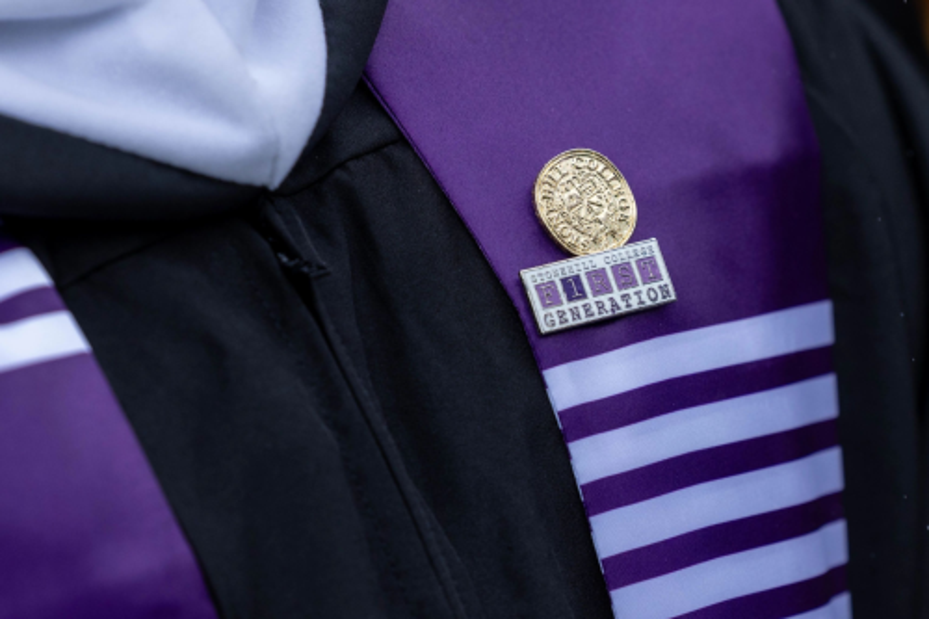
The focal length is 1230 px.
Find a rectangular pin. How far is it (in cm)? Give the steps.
Location: (599, 287)
Endpoints: (530, 302), (666, 272)
Size in pixels = sqrt((666 - 530)**2 + (302 - 272)**2) = 139 px
True size ~ 4.2 cm
Distance from the camera = focal length * true size / size in pixels = 1230 * 4.2 / 139 = 37.2 cm
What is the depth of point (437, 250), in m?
0.368
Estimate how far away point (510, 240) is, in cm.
37.4
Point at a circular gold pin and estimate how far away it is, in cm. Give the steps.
Location: (584, 203)
Endpoints: (552, 160), (619, 246)
Size in pixels = sqrt((619 - 552)**2 + (246 - 160)**2) = 109 px
True size ~ 3.4 cm
Distance from the camera = focal length * true size / size in pixels = 1230 * 3.4 / 109 = 38.4 cm
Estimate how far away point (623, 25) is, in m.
0.405
